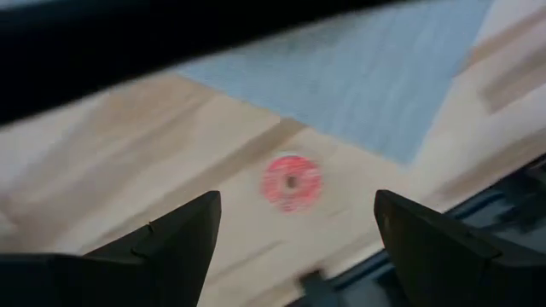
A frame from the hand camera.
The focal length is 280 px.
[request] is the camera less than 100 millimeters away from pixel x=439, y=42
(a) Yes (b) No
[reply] b
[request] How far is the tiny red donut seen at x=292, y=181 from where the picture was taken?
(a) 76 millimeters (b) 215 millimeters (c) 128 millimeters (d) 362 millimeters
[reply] b
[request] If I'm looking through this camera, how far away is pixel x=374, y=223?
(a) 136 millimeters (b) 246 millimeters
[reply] b
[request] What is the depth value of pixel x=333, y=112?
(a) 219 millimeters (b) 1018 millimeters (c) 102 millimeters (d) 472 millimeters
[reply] a
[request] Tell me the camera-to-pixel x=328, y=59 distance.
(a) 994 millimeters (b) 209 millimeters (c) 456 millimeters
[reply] b
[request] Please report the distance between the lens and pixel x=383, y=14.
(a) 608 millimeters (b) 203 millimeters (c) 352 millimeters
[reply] b
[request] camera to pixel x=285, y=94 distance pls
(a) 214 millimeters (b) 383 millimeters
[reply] a
